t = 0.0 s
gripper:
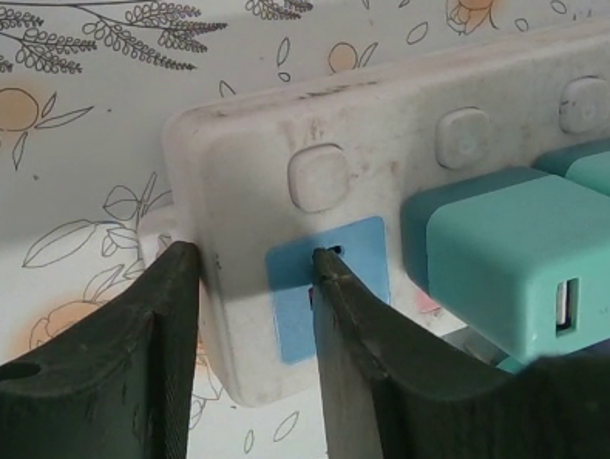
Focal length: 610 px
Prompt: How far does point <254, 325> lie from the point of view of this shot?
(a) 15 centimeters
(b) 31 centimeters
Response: (a)

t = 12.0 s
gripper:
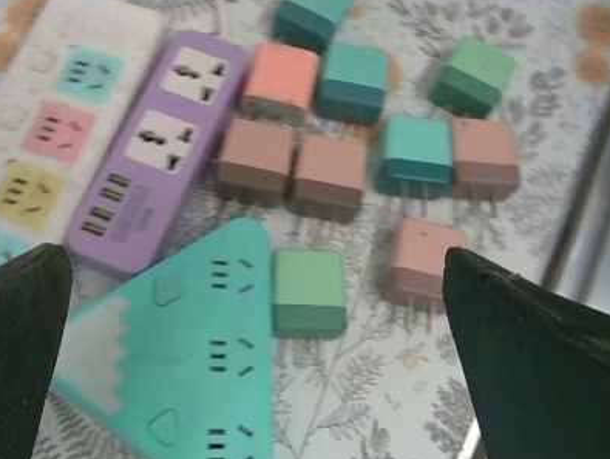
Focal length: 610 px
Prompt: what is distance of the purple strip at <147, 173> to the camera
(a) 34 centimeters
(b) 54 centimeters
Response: (a)

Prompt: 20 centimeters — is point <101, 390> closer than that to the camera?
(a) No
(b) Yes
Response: (a)

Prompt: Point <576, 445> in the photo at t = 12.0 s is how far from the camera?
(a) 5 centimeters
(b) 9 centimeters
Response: (b)

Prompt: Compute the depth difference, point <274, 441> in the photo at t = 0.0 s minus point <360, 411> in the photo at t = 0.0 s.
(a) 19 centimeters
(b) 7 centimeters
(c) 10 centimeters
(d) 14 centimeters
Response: (d)

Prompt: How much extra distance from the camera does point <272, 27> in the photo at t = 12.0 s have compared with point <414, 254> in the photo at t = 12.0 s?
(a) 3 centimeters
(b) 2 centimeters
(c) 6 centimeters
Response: (c)

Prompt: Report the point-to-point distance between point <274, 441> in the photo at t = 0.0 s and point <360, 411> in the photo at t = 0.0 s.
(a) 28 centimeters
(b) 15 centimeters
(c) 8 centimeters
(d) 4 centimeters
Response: (b)

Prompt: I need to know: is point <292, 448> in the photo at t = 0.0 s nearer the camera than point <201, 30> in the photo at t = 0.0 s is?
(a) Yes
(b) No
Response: (b)

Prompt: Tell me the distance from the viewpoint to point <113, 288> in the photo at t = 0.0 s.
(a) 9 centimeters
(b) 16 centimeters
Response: (b)

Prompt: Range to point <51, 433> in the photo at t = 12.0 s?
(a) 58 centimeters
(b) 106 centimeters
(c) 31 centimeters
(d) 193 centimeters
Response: (c)

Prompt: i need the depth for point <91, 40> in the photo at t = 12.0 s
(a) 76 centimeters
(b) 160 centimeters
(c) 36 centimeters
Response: (c)

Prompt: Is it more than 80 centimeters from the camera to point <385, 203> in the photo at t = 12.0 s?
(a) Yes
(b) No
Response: (b)

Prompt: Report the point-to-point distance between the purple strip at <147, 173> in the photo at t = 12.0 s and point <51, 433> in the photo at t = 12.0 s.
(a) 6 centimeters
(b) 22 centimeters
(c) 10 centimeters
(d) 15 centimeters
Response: (d)

